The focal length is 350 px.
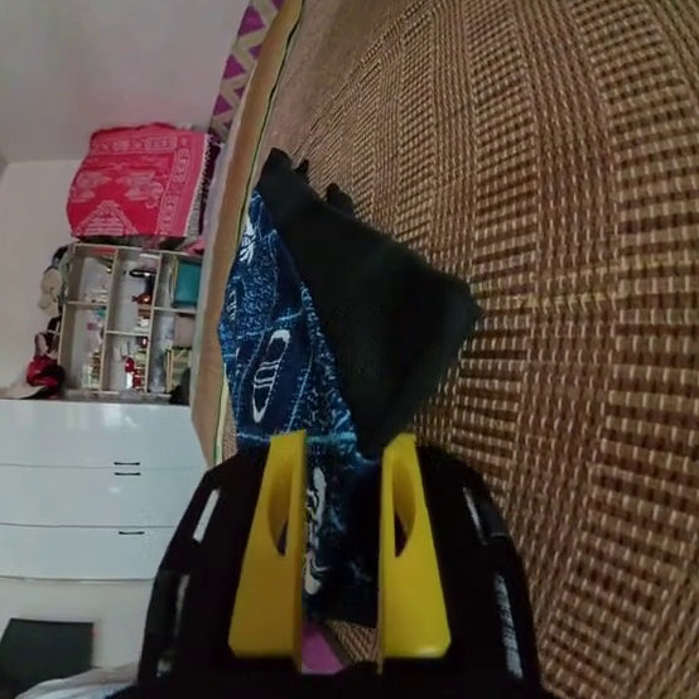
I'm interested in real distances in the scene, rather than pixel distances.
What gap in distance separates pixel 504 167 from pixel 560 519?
0.131 metres

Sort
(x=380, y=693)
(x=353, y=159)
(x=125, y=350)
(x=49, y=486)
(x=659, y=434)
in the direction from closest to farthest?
1. (x=380, y=693)
2. (x=659, y=434)
3. (x=353, y=159)
4. (x=49, y=486)
5. (x=125, y=350)

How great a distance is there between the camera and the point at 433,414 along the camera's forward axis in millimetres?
149

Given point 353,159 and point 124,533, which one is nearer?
point 353,159

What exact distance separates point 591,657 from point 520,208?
151mm

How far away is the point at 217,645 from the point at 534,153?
0.572 feet

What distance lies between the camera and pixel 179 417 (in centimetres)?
223.3

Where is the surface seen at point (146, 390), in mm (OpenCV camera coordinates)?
(-1573, 251, 2489)

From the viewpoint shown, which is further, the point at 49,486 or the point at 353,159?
the point at 49,486

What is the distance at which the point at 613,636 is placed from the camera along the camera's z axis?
2.28 inches

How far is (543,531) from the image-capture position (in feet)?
0.298

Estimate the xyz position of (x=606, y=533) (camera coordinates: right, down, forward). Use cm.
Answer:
(7.2, 4.6, 7.3)

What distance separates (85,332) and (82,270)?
50.5 cm

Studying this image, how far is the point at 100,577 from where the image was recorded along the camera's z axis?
5.899 ft

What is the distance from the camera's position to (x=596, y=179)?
0.094 meters

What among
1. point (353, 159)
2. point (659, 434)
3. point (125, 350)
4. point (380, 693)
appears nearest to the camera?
point (380, 693)

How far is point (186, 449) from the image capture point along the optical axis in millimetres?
2244

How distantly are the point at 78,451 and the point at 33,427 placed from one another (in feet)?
1.198

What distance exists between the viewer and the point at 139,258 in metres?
2.507

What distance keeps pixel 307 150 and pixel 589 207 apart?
1.162ft

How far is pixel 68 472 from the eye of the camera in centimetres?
182.7

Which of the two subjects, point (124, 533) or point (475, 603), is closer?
point (475, 603)

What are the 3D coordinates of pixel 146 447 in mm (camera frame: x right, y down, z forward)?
(-1387, 601, 2112)
